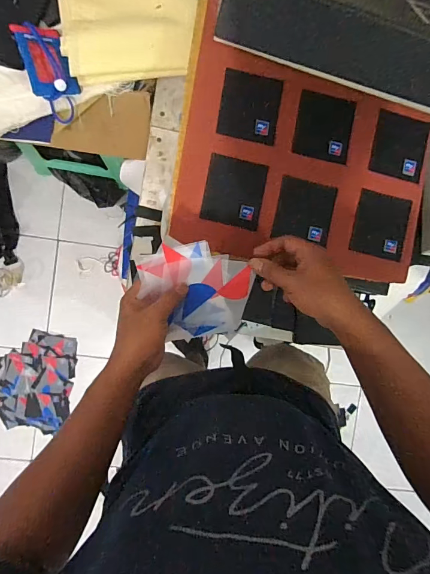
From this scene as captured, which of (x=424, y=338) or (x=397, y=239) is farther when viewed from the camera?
(x=424, y=338)

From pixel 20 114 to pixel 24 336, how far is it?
81.7cm

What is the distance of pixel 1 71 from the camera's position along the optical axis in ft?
1.943

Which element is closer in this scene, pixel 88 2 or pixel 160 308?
pixel 160 308

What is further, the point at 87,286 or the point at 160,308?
the point at 87,286

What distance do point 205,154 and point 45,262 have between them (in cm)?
89.5

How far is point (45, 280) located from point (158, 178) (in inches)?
29.92

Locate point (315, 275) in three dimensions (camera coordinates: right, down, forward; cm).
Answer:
(11.3, -1.3, 40.2)

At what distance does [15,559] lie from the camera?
30.0 centimetres

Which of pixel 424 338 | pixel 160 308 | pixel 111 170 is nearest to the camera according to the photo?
pixel 160 308

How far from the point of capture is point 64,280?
1205mm

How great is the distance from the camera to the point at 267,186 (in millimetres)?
535

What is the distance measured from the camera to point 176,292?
42.7 centimetres

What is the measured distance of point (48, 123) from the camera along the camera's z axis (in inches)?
23.60

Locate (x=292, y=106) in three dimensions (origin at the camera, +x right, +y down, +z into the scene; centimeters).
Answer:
(11.6, -27.2, 53.2)

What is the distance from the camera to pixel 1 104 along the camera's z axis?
1.922 feet

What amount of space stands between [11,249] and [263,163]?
3.291 ft

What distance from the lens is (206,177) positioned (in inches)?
20.43

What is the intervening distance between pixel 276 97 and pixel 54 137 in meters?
0.377

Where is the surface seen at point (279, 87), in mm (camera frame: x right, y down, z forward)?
(96, -300, 529)

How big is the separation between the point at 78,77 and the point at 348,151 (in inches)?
18.12

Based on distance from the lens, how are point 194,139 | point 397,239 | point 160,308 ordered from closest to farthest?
1. point 160,308
2. point 194,139
3. point 397,239

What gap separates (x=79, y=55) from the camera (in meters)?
0.564
